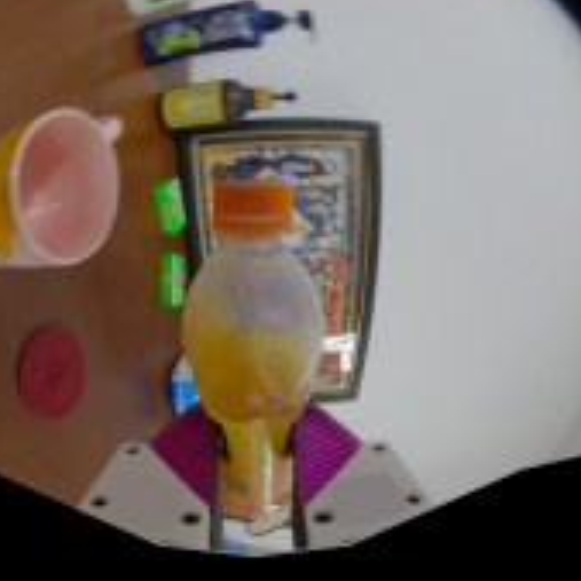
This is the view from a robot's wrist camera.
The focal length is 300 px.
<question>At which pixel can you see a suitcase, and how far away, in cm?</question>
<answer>There isn't a suitcase in this view.</answer>
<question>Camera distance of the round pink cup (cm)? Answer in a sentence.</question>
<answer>That's 15.6 cm.</answer>
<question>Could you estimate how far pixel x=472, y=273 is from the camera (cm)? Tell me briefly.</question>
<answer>Somewhere near 63.3 cm.</answer>
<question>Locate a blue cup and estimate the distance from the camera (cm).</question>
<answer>The camera can't see the blue cup from here.</answer>
